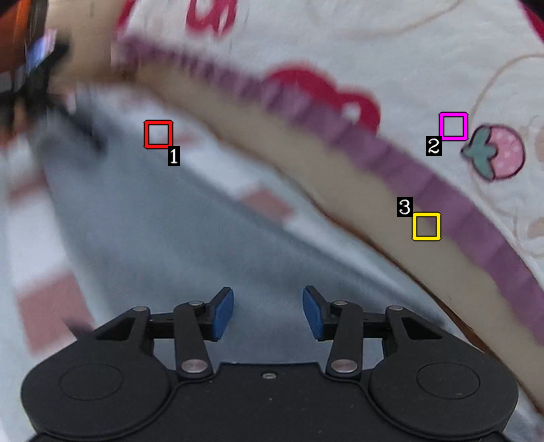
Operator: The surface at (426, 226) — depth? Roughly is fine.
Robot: approximately 10 in
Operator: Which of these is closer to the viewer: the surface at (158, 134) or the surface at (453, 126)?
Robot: the surface at (453, 126)
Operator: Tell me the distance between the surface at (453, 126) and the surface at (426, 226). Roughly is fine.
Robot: approximately 5 in
